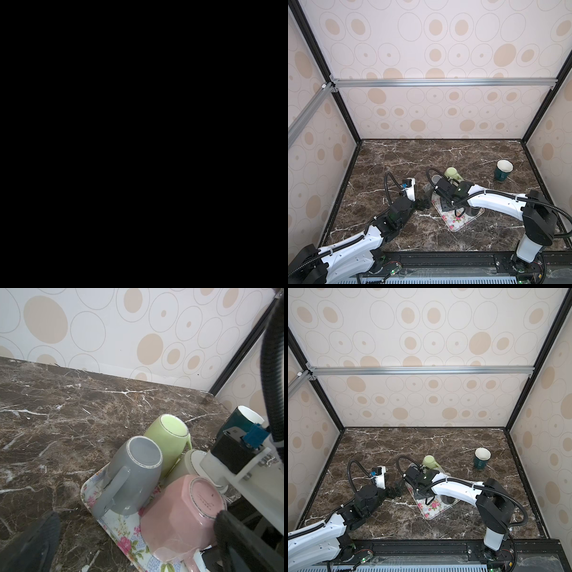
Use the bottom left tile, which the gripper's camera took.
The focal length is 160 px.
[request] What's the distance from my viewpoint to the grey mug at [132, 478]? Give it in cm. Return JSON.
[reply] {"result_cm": 19.9}
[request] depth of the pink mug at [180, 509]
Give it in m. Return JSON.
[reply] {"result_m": 0.176}
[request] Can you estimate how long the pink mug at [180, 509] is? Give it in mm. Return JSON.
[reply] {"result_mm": 122}
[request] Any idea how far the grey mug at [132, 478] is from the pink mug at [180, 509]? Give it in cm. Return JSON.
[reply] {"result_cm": 6.5}
